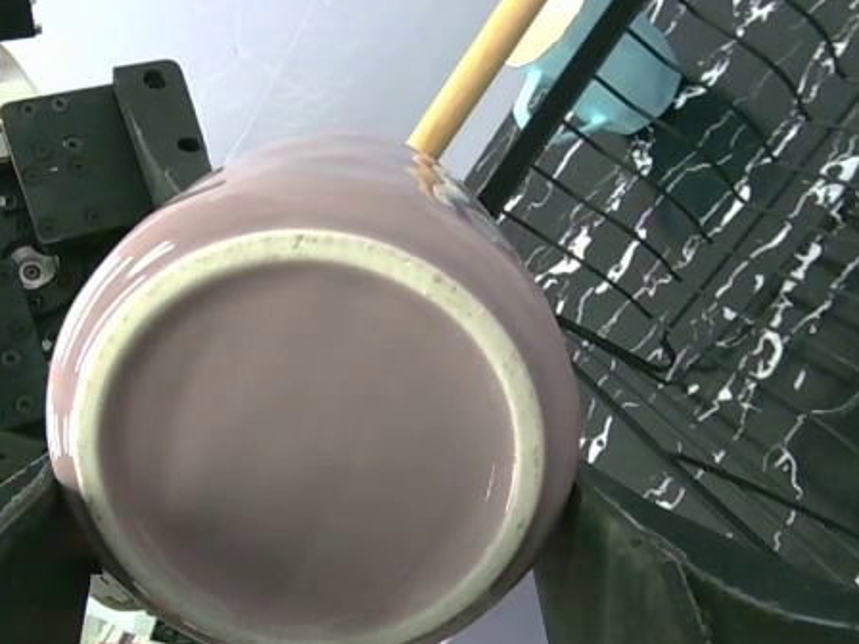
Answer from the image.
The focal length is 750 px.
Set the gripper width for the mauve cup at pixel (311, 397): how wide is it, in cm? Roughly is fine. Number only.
8
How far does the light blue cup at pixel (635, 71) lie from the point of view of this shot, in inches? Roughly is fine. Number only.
20
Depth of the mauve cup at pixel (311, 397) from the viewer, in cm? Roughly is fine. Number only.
11
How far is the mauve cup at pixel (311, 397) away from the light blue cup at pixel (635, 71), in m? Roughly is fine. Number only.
0.50
